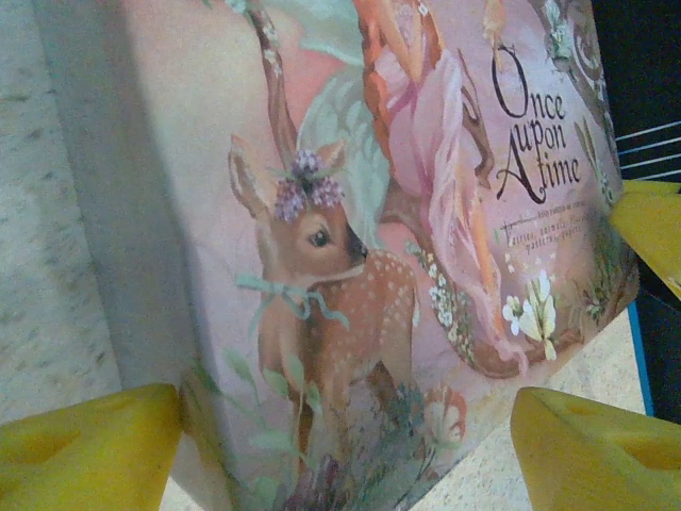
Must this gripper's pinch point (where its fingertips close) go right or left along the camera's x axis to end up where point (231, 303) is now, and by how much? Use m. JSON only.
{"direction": "left", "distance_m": 0.021}

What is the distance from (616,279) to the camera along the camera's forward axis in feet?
0.650

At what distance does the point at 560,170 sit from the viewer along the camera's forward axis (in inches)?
6.65

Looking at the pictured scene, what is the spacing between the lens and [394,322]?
100mm

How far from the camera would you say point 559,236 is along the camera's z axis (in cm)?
16.2

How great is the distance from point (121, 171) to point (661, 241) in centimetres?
18.8

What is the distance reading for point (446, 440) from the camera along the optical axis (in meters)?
0.109

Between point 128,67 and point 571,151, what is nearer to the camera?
point 128,67

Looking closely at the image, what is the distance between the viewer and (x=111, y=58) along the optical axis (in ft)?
0.257

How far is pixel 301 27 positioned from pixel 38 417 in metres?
0.092

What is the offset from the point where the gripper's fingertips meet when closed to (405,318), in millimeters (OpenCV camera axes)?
(15, -18, 10)

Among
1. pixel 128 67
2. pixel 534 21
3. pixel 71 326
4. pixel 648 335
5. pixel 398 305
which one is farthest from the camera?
pixel 648 335

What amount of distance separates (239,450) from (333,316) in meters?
0.031

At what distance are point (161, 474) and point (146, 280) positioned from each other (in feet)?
0.132

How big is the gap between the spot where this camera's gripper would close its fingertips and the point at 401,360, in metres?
0.018

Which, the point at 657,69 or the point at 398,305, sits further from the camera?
the point at 657,69

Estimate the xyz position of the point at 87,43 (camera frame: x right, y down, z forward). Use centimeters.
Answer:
(-5.4, -4.5, 8.8)

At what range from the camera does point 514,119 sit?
148mm

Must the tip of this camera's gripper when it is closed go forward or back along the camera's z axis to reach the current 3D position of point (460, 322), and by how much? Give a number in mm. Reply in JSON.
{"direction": "forward", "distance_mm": 23}

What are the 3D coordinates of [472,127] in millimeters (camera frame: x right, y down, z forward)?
(42, -40, 131)

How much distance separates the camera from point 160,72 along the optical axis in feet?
0.233

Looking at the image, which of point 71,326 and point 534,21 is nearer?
point 71,326

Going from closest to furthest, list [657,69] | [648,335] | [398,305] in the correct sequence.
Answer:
1. [398,305]
2. [657,69]
3. [648,335]

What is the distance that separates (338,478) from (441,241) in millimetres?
64

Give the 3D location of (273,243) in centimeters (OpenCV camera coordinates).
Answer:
(-1.3, -0.2, 8.1)

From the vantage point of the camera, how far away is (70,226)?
0.424 feet
